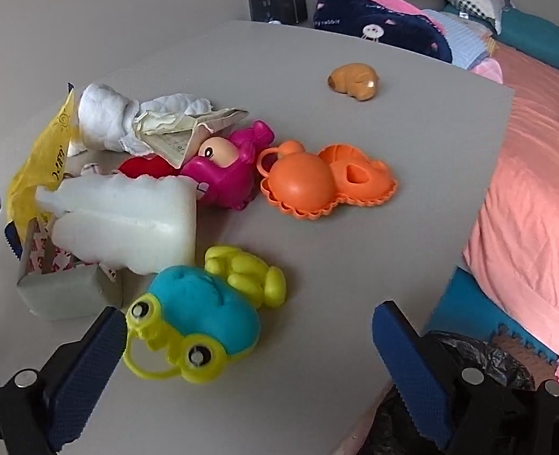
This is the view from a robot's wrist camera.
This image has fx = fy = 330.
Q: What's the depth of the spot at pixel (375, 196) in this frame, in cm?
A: ~18.2 cm
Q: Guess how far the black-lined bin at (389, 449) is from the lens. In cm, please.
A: ~49.2 cm
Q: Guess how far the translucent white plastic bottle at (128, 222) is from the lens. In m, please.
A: ~0.156 m
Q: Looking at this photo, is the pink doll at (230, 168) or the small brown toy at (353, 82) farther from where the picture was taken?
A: The small brown toy
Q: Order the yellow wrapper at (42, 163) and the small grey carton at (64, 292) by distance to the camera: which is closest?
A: The small grey carton
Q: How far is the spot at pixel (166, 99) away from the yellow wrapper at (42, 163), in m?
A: ~0.111 m
